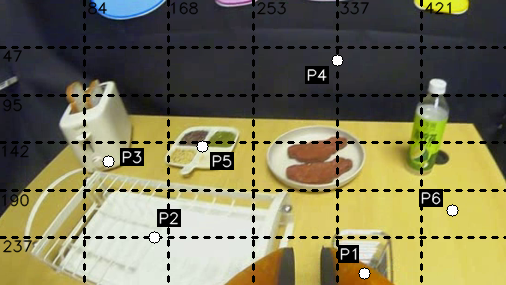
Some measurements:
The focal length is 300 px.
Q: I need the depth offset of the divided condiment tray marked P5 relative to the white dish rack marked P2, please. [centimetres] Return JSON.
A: {"answer_cm": 19.9}
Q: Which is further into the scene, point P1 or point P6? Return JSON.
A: {"answer": "point P6"}
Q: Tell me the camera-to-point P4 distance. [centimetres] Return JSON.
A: {"answer_cm": 73.9}
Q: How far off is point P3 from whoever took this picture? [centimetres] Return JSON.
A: {"answer_cm": 66.8}
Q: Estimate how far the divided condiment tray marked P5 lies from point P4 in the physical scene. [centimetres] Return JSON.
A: {"answer_cm": 42.0}
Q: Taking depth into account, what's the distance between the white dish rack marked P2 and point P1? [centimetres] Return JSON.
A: {"answer_cm": 46.0}
